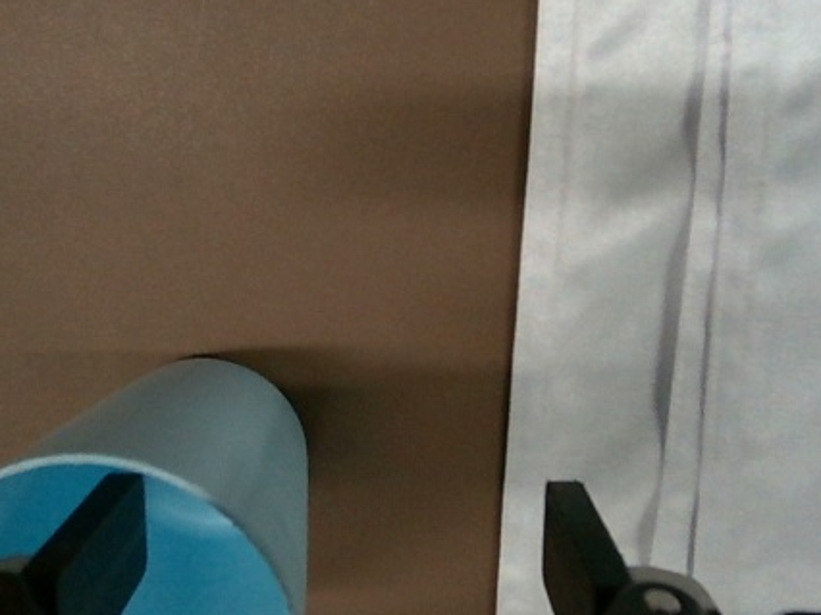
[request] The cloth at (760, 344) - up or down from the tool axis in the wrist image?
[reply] up
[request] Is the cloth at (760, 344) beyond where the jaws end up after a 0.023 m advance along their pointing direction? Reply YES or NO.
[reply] YES
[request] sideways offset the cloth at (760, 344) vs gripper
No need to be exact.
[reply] right: 0.11 m
